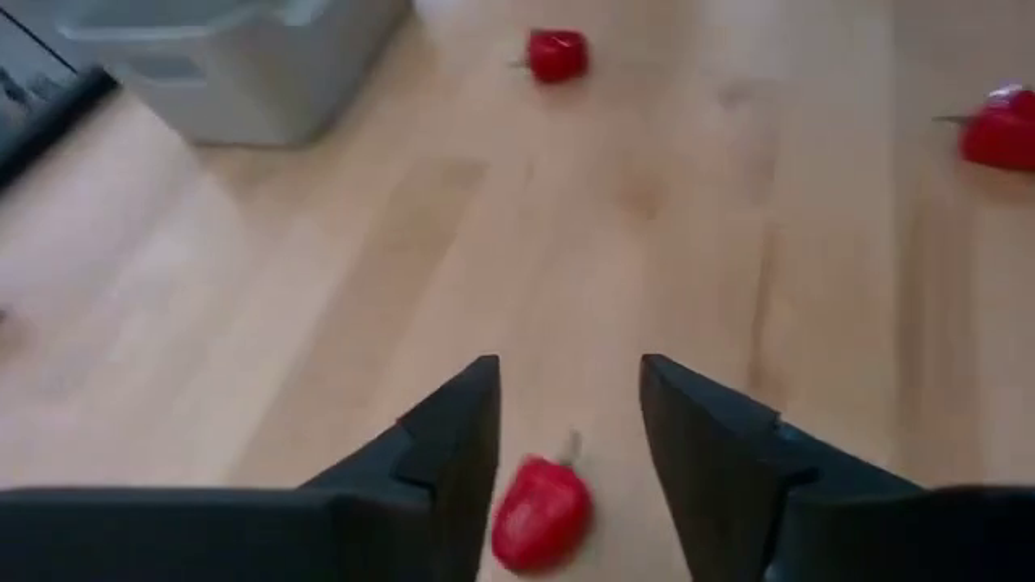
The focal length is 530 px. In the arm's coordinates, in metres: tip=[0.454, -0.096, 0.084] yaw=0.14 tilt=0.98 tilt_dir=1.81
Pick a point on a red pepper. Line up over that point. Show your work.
Red pepper: pixel (544, 514)
Going straight down, the gripper lands at: (586, 485)
Error right in the picture: about -0.013 m
Error up in the picture: about -0.009 m
Picture right, in the arm's axes = (cos(yaw), sin(yaw)) = (cos(0.14), sin(0.14)) = (0.990, 0.140)
Picture up, in the arm's axes = (-sin(yaw), cos(yaw)) = (-0.140, 0.990)
Move = error right * picture right + error up * picture up = -0.013 * (0.990, 0.140) + (-0.009) * (-0.140, 0.990) = (-0.012, -0.011) m
Goal = tip + move = (0.454, -0.096) + (-0.012, -0.011) = (0.442, -0.107) m
Distance to move = sqrt((-0.012)^2 + (-0.011)^2) = 0.016 m
Lined up before the move (within 0.02 m)? 0.016 < 0.02, so yes
